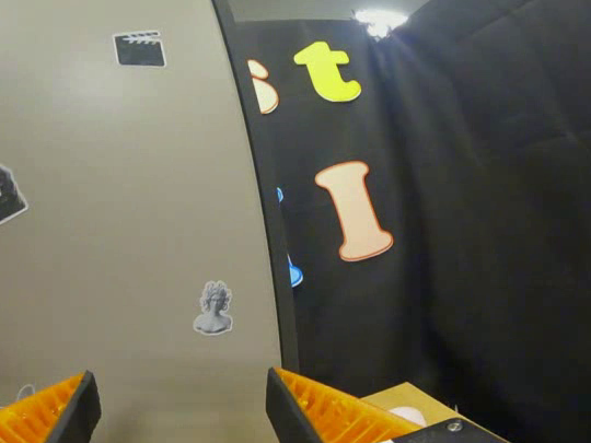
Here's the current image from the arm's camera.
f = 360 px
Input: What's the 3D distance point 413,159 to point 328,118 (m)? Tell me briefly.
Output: About 0.291 m, straight-line.
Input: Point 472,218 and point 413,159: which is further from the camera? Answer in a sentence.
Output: Point 413,159 is further.
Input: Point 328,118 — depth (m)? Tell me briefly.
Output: Estimated at 1.016 m.
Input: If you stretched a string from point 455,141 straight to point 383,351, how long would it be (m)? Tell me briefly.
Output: 0.681 m or so.
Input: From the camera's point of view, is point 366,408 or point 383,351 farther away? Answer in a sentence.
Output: Point 383,351 is the more distant one.
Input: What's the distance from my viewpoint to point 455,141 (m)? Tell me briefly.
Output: 0.923 m, roughly.
